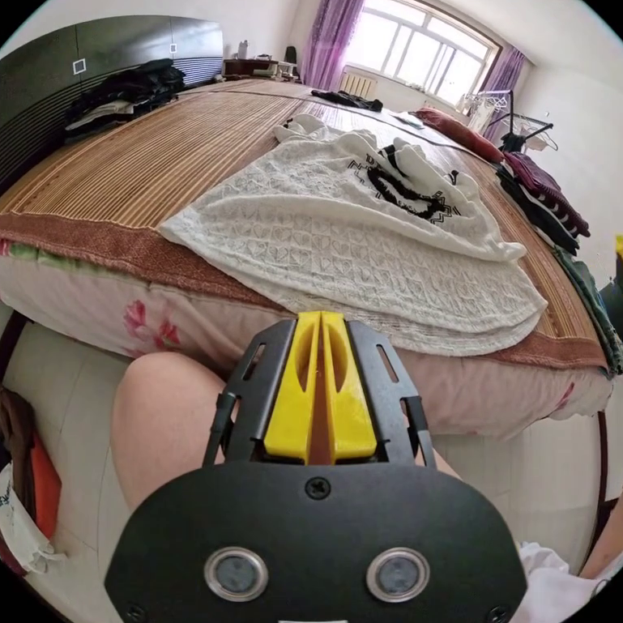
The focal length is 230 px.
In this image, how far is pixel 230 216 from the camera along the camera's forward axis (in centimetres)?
27.6

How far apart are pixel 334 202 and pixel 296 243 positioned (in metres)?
0.094

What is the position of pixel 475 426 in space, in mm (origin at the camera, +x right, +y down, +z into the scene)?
(282, 197, 301)

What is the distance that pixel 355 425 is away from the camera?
0.221ft

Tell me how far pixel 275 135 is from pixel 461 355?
615 millimetres

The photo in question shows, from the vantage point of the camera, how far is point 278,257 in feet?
0.832

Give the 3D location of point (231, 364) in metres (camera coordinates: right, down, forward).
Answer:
(-0.092, 0.060, 0.248)

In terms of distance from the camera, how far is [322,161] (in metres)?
0.420

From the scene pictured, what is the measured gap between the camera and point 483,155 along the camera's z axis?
1147 mm

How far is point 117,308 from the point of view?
222mm

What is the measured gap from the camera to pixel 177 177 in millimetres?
327

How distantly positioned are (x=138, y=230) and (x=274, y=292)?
0.215 m

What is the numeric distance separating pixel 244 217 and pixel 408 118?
171.6 centimetres

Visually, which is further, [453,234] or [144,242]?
[453,234]

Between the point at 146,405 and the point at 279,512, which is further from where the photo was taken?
the point at 146,405

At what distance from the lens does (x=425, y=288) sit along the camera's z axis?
0.938 ft

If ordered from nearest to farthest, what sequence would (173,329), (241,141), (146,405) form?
(146,405) → (173,329) → (241,141)

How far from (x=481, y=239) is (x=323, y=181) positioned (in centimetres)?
33.8

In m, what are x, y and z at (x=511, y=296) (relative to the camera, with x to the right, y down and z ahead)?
(0.374, -0.030, 0.328)

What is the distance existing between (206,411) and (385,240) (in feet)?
1.008

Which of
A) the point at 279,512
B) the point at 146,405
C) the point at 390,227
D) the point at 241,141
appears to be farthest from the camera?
the point at 241,141

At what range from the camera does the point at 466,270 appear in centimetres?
33.4
